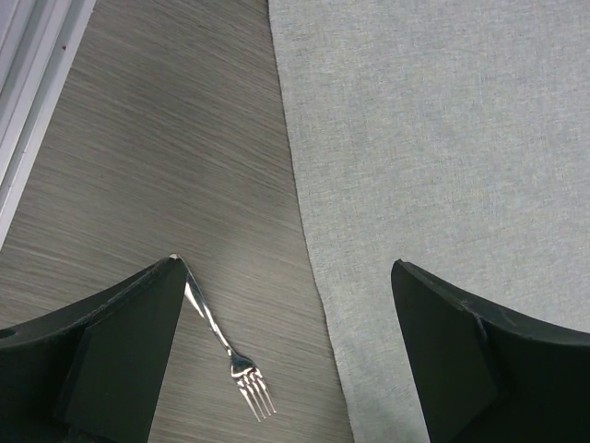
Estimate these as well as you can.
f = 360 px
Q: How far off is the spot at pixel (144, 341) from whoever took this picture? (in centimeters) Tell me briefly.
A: The depth at the spot at pixel (144, 341) is 10.9cm.
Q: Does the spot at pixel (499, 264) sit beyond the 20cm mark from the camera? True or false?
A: True.
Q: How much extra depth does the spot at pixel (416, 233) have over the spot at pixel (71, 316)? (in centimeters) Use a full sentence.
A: Measured from the camera, the spot at pixel (416, 233) sits behind the spot at pixel (71, 316) by 25.6cm.
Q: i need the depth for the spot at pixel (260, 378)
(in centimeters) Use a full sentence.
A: In this image, the depth of the spot at pixel (260, 378) is roughly 32.9cm.
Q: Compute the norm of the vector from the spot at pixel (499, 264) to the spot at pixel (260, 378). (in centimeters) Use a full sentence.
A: Going straight from the spot at pixel (499, 264) to the spot at pixel (260, 378) covers 26.0cm.
